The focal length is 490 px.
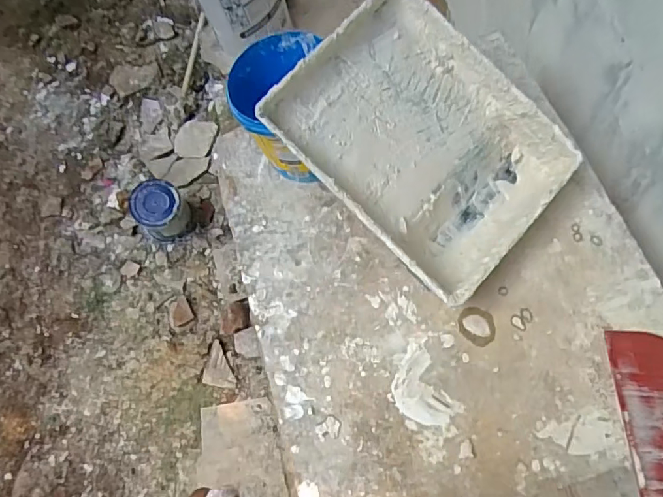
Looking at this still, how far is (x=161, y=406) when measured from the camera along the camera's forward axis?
136.5 centimetres

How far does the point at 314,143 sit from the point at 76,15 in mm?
1986

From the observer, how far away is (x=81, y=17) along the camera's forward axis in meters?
2.112

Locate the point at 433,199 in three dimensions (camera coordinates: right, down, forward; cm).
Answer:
(14.1, -6.7, 67.3)

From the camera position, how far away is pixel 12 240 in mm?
1698

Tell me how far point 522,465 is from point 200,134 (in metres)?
1.516

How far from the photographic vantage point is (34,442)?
54.28 inches

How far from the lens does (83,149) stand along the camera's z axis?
1.821 m

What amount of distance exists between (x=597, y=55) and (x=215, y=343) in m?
1.146

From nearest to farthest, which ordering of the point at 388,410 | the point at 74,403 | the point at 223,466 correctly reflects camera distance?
the point at 388,410 < the point at 223,466 < the point at 74,403

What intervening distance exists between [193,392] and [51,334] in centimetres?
51.4

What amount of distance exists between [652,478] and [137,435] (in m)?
1.399

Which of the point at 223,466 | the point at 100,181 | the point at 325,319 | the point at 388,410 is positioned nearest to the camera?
the point at 388,410

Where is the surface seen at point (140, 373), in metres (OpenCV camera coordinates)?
(-0.553, 0.364, 1.416)

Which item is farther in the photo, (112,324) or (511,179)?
(112,324)

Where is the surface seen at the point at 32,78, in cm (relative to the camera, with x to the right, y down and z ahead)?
(-119.3, -67.8, 202.8)

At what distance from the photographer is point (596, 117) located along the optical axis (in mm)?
818

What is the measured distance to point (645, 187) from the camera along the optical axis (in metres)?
0.736

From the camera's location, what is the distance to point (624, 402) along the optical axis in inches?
8.21

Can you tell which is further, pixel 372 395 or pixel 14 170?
pixel 14 170

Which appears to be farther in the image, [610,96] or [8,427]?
[8,427]

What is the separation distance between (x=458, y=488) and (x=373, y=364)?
0.185 metres

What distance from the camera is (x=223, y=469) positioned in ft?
4.103
